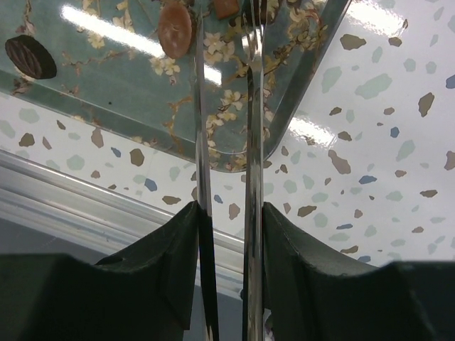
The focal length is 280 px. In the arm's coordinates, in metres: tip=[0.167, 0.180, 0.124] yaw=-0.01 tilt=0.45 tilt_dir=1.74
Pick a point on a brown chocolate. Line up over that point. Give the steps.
Brown chocolate: at (30, 57)
Spot straight below the gripper: (242, 141)
Error right in the picture ≈ -0.166 m
Error up in the picture ≈ 0.070 m
Picture right, in the arm's axes = (cos(yaw), sin(yaw)) = (cos(-0.01), sin(-0.01)) = (1.000, -0.010)
Picture up, in the arm's axes = (-sin(yaw), cos(yaw)) = (0.010, 1.000)
Move = error right × picture right + error up × picture up = -0.166 × (1.000, -0.010) + 0.070 × (0.010, 1.000) = (-0.165, 0.072) m
Target = tip + move = (0.167, 0.180) + (-0.165, 0.072) = (0.002, 0.252) m
Distance to move = √((-0.165)² + 0.072²) = 0.180 m
Lined up before moving (within 0.02 m)? 0.180 ≥ 0.02, so no
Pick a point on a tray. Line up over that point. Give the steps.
Tray: at (117, 83)
Spot straight below the gripper: (242, 141)
Error right in the picture ≈ -0.105 m
Error up in the picture ≈ 0.049 m
Picture right, in the arm's axes = (cos(yaw), sin(yaw)) = (cos(-0.01), sin(-0.01)) = (1.000, -0.010)
Picture up, in the arm's axes = (-sin(yaw), cos(yaw)) = (0.010, 1.000)
Move = error right × picture right + error up × picture up = -0.105 × (1.000, -0.010) + 0.049 × (0.010, 1.000) = (-0.105, 0.050) m
Target = tip + move = (0.167, 0.180) + (-0.105, 0.050) = (0.062, 0.230) m
Distance to move = √((-0.105)² + 0.050²) = 0.116 m
Lined up before moving (within 0.02 m)? 0.116 ≥ 0.02, so no
